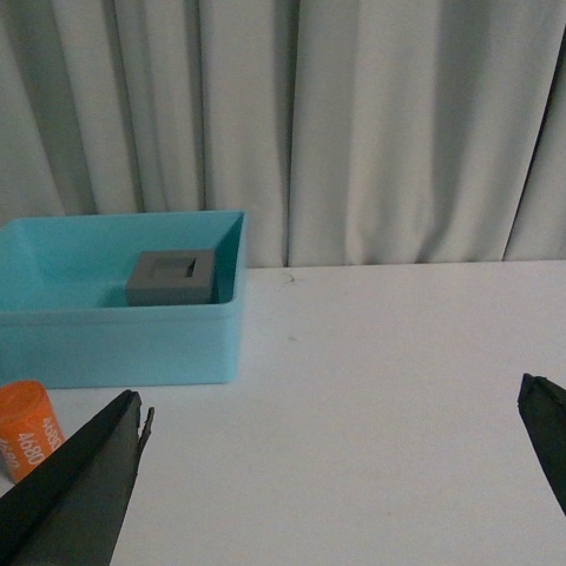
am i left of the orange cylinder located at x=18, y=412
no
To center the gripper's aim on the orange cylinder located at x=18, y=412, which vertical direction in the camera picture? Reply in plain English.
To point right at the orange cylinder located at x=18, y=412, the image-frame shift for the gripper is down.
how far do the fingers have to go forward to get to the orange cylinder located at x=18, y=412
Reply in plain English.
In the pointing direction, the distance still to close between the jaws and the orange cylinder located at x=18, y=412 is 7.1 in.
